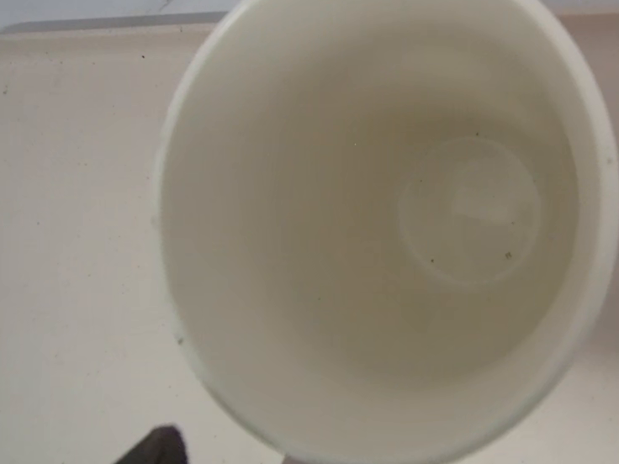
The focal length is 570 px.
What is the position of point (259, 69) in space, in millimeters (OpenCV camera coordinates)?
(-9, -30, 111)

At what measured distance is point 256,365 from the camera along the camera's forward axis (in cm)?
11.0

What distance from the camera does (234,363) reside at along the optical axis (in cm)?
10.8

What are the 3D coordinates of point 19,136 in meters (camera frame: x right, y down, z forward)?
(-0.114, -0.040, 0.270)

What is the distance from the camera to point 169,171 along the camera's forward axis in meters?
0.110

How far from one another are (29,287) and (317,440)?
197mm

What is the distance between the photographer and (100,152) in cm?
25.2

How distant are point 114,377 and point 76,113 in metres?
0.099

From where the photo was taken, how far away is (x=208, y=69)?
4.22 inches

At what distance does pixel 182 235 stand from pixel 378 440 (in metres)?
0.048

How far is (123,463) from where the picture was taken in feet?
0.324

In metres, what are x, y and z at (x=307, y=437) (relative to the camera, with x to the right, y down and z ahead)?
(0.001, 0.030, 0.100)

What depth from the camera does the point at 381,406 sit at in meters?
0.106

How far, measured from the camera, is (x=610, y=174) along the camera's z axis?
76mm

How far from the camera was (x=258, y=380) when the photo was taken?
0.355 ft
